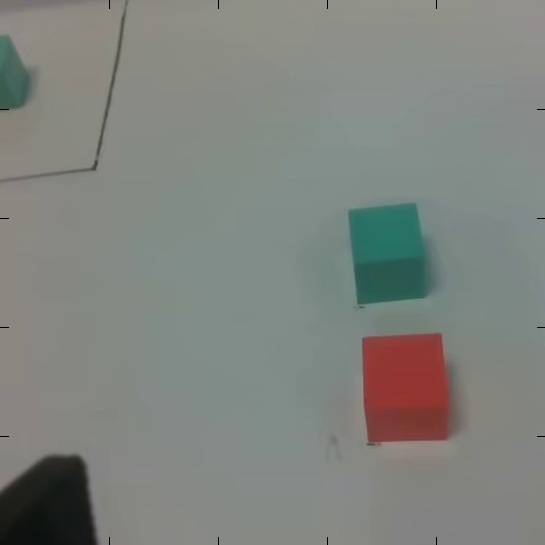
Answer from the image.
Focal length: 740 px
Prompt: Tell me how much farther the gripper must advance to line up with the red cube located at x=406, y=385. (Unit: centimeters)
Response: 20.2 cm

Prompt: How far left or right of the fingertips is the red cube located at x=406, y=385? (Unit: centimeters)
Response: 4.0 cm right

